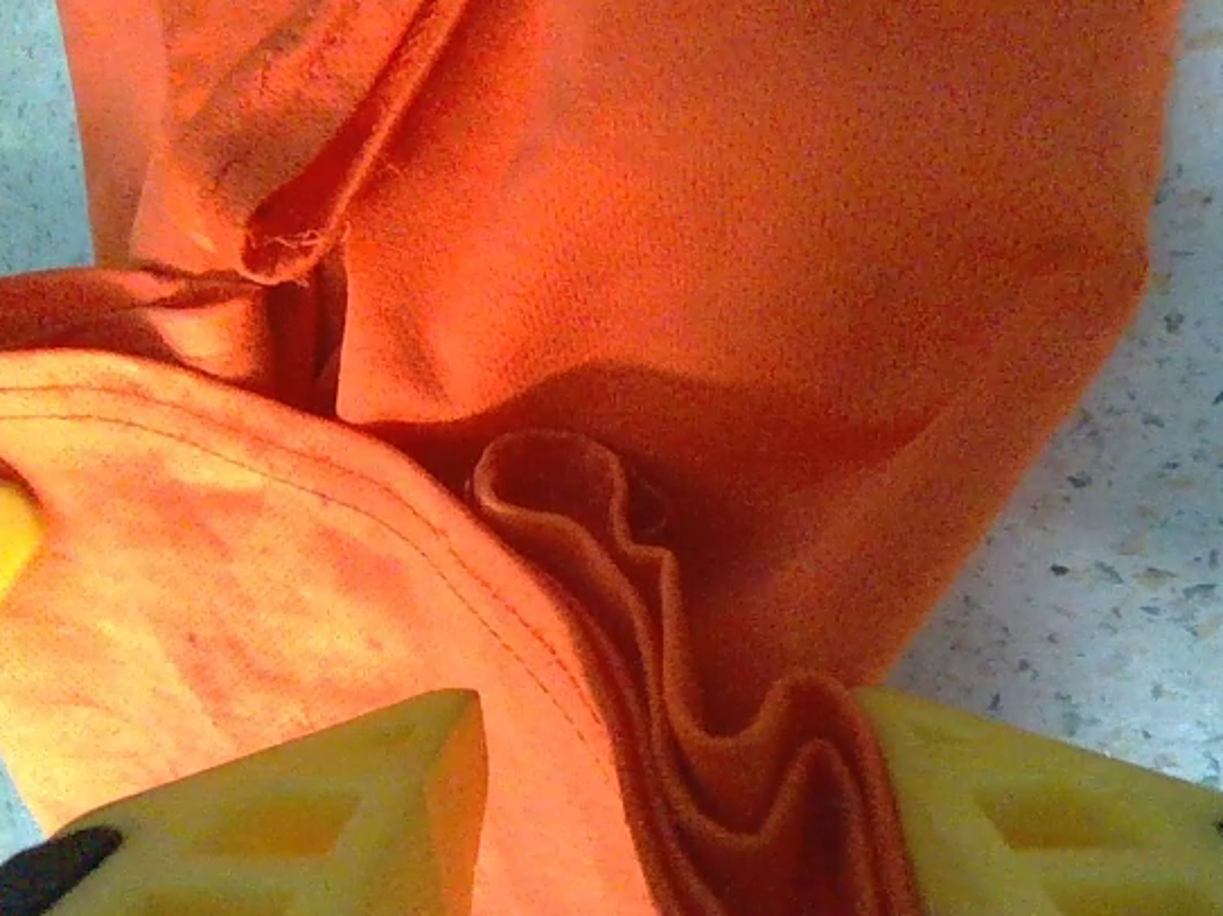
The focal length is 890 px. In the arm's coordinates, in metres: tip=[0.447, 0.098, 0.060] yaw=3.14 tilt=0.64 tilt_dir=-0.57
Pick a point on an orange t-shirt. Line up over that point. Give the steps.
Orange t-shirt: pixel (621, 249)
Spot straight below the gripper: (693, 707)
Error right in the image ~ -0.023 m
Error up in the image ~ 0.052 m
Image right, in the arm's axes = (cos(yaw), sin(yaw)) = (cos(3.14), sin(3.14)) = (-1.000, 0.002)
Image up, in the arm's axes = (-sin(yaw), cos(yaw)) = (-0.002, -1.000)
Move = error right * image right + error up * image up = -0.023 * (-1.000, 0.002) + 0.052 * (-0.002, -1.000) = (0.023, -0.052) m
New position = tip + move = (0.447, 0.098) + (0.023, -0.052) = (0.470, 0.046) m
Length of the move = sqrt(0.023**2 + (-0.052)**2) = 0.057 m
Already lined up (within 0.02 m)? 0.057 >= 0.02, so no
